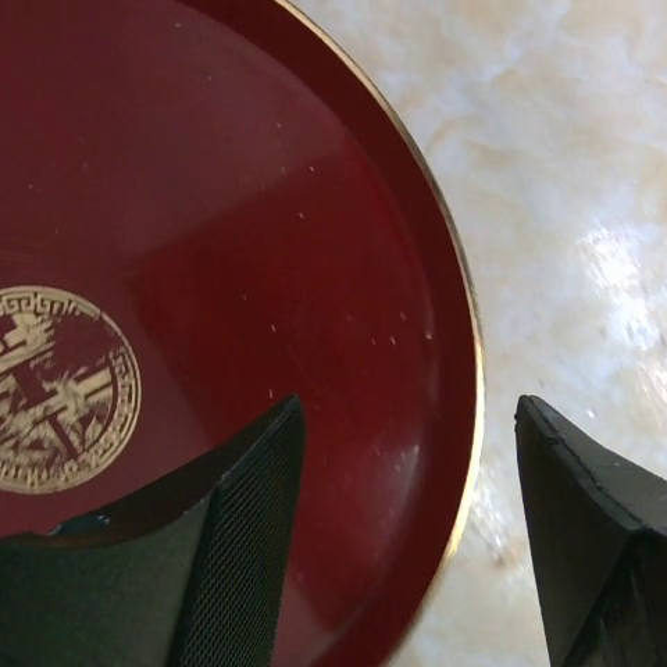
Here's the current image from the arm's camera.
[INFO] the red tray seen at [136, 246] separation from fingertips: 5 in
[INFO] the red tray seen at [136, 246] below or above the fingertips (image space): above
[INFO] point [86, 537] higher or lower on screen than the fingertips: lower
